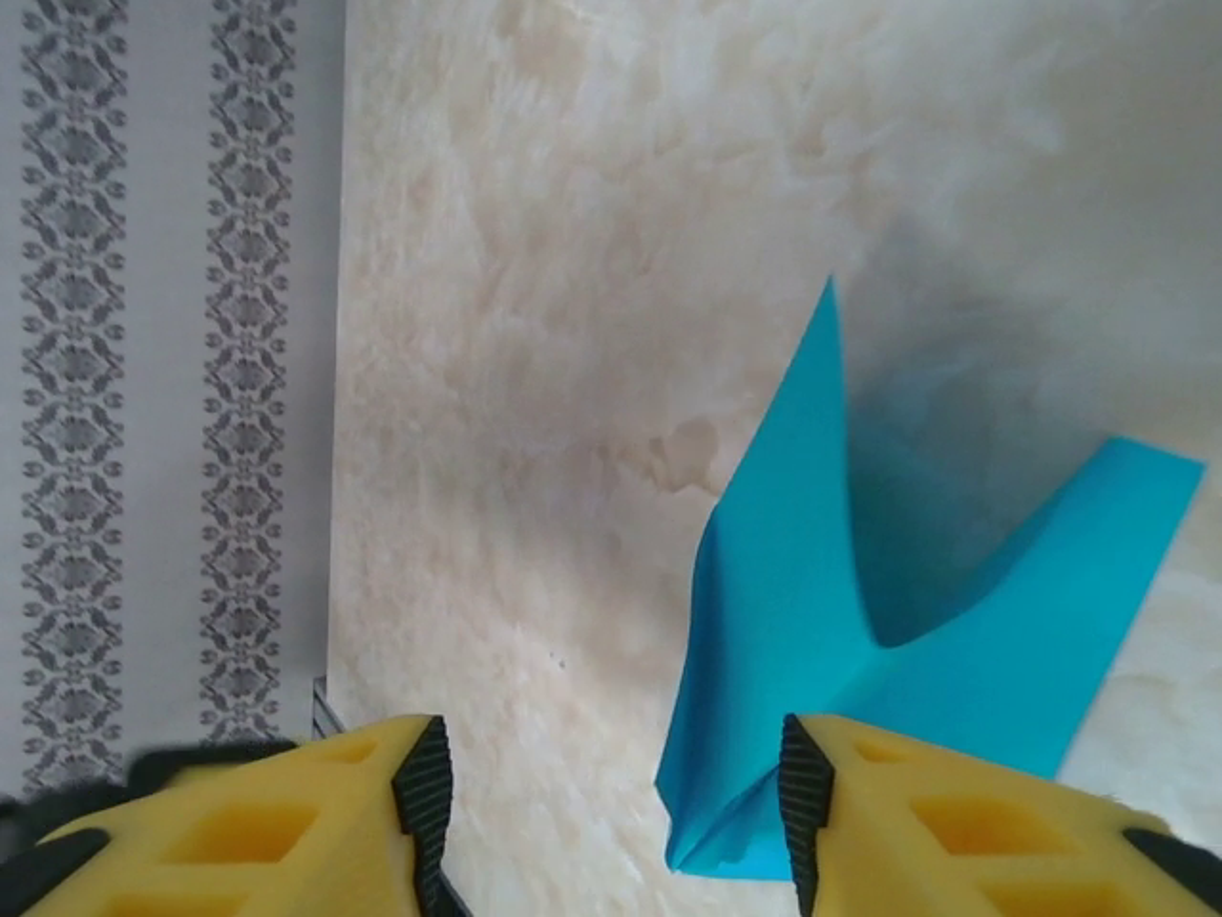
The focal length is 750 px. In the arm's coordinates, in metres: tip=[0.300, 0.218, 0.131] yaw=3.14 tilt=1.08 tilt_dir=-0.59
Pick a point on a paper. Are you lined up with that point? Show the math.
Paper: pixel (999, 682)
Going straight down, the gripper lands at: (1083, 649)
Error right in the picture ≈ -0.017 m
Error up in the picture ≈ -0.009 m
Picture right, in the arm's axes = (cos(yaw), sin(yaw)) = (cos(3.14), sin(3.14)) = (-1.000, 0.002)
Picture up, in the arm's axes = (-sin(yaw), cos(yaw)) = (-0.002, -1.000)
Move = error right × picture right + error up × picture up = -0.017 × (-1.000, 0.002) + (-0.009) × (-0.002, -1.000) = (0.017, 0.009) m
New position = tip + move = (0.300, 0.218) + (0.017, 0.009) = (0.317, 0.227) m
Distance to move = √(0.017² + 0.009²) = 0.019 m
Lined up (within 0.02 m)? 0.019 < 0.02, so yes
